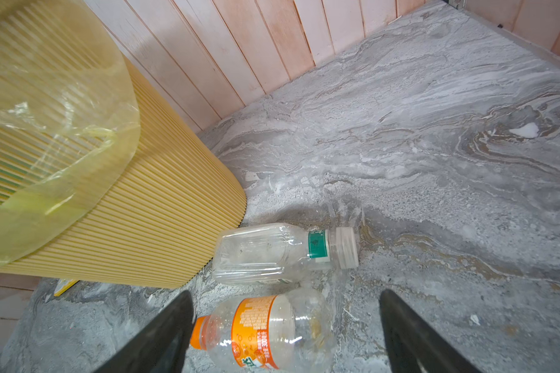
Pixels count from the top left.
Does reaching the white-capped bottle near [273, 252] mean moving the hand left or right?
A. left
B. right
A
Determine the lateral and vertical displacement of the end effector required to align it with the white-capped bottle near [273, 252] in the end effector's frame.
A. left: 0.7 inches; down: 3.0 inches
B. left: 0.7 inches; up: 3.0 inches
A
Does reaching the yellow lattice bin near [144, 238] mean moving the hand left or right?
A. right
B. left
B
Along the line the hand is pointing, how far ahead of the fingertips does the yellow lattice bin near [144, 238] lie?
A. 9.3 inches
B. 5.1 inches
B
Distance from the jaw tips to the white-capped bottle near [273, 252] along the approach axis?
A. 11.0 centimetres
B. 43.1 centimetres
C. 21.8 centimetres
A
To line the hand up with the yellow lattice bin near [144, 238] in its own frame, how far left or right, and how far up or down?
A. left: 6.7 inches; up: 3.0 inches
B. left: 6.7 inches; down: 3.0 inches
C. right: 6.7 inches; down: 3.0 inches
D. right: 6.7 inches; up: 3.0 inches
B
